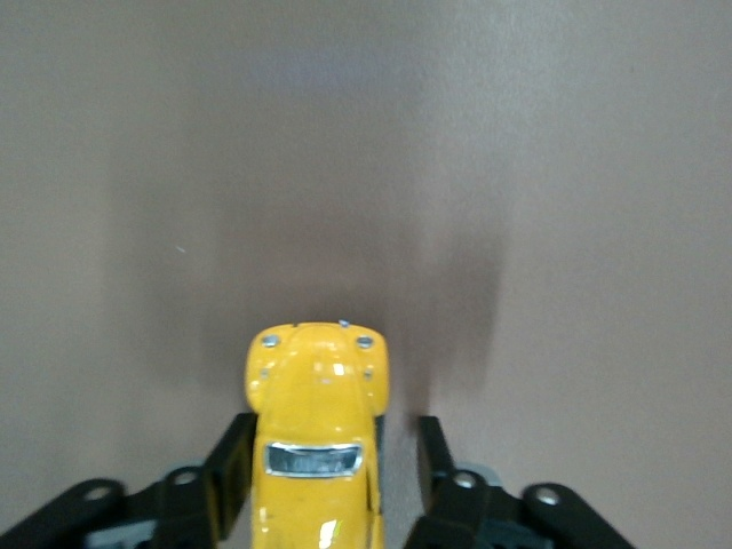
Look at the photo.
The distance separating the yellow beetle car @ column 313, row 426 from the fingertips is 4.6 cm.
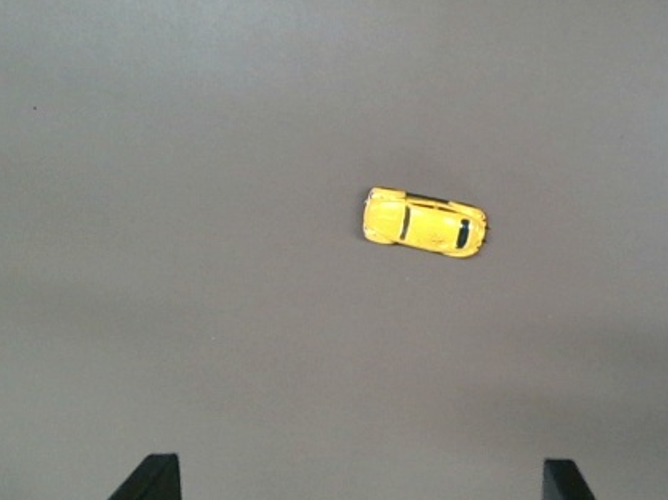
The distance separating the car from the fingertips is 35.7 cm.
